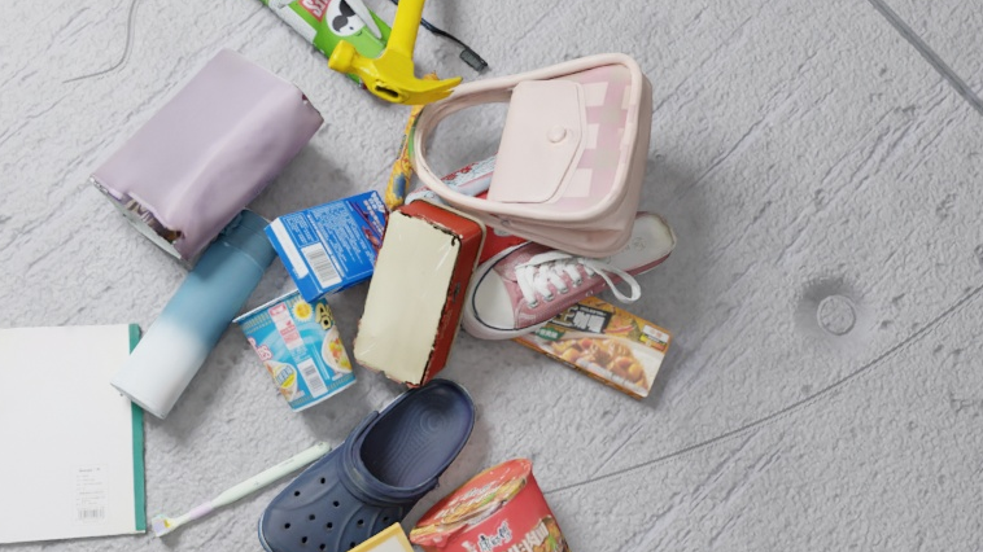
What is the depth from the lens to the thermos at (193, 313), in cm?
117.5
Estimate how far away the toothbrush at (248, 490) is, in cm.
117.7
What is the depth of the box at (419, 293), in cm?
115.1
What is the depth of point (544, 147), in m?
1.11
